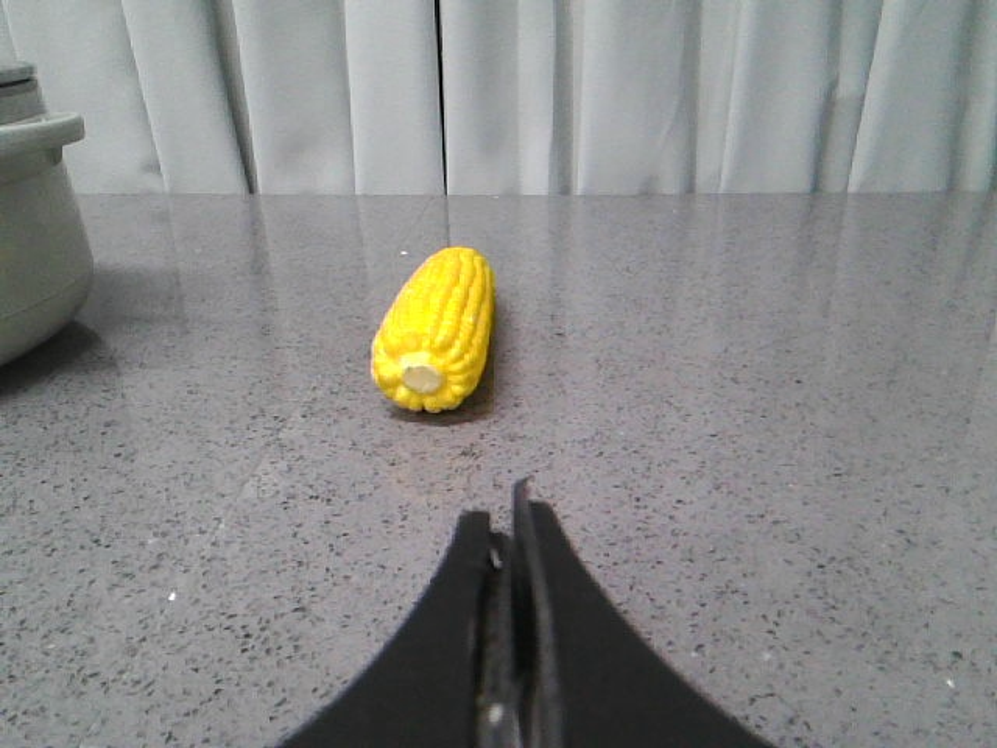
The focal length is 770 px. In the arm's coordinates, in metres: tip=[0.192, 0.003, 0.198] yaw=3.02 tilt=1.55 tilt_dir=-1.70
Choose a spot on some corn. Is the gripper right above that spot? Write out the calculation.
Corn: pixel (433, 328)
Spot straight below the gripper: below the picture
Error right in the picture ≈ -0.032 m
Error up in the picture ≈ 0.214 m
Picture right, in the arm's axes = (cos(yaw), sin(yaw)) = (cos(3.02), sin(3.02)) = (-0.993, 0.121)
Picture up, in the arm's axes = (-sin(yaw), cos(yaw)) = (-0.121, -0.993)
Move = error right * picture right + error up * picture up = -0.032 * (-0.993, 0.121) + 0.214 * (-0.121, -0.993) = (0.006, -0.216) m
Goal = tip + move = (0.192, 0.003) + (0.006, -0.216) = (0.198, -0.213) m
Length of the move = sqrt(0.006^2 + (-0.216)^2) = 0.216 m
Lined up (within 0.02 m)? 0.216 >= 0.02, so no
